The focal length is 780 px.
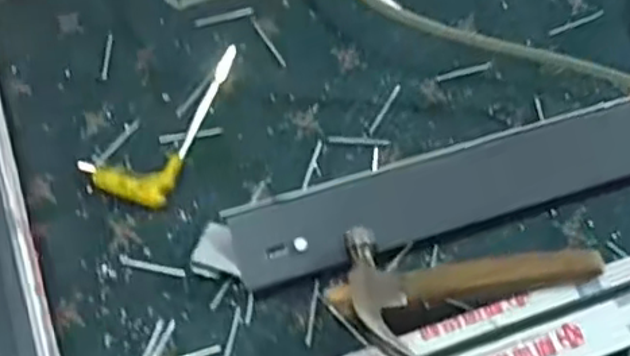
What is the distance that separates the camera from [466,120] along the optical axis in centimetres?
65.6

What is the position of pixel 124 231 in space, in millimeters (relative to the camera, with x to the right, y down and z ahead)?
(-148, 42, 613)

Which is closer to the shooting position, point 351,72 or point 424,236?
point 424,236

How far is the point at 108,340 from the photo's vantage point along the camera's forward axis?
0.572m

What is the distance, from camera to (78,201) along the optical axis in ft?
2.048

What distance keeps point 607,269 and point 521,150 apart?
0.116m

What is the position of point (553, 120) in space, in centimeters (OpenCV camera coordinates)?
(19.4, -4.7, 63.0)

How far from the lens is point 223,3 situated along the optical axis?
707mm

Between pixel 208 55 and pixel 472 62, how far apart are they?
23.1 cm

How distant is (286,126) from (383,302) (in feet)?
0.621

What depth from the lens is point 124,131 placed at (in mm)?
648

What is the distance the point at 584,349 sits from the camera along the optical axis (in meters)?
0.547

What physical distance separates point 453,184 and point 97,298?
0.940 ft

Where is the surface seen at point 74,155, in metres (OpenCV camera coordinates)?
(-0.193, -0.018, 0.638)

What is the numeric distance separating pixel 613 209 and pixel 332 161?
9.08 inches

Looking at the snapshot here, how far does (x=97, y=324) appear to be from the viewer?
0.578m

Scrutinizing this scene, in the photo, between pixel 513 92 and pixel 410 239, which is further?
pixel 513 92

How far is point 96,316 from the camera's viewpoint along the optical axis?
580 mm

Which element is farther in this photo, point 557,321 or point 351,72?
point 351,72

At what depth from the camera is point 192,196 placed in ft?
2.045

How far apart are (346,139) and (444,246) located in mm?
121
